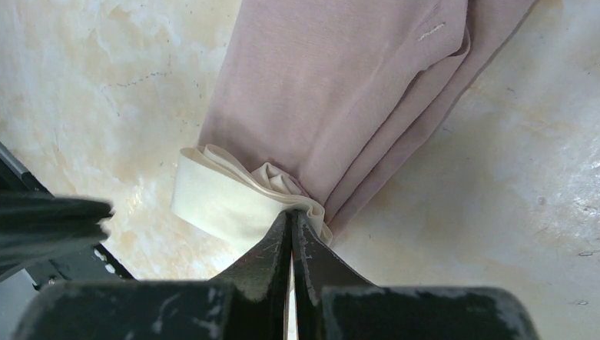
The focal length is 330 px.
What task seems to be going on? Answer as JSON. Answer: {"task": "handling a piece of fabric with a gripper"}
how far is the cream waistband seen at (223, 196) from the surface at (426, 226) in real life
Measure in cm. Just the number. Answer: 8.8
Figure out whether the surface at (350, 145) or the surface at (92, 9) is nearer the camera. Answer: surface at (350, 145)
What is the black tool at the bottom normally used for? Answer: It is normally used for gripping and moving objects.
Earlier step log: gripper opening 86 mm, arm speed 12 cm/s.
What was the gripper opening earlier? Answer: The gripper opening was 86 mm.
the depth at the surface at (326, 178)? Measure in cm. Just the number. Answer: 13.8
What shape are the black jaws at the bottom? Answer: They taper towards narrow tips.
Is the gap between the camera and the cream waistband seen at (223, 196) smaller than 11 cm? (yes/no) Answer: no
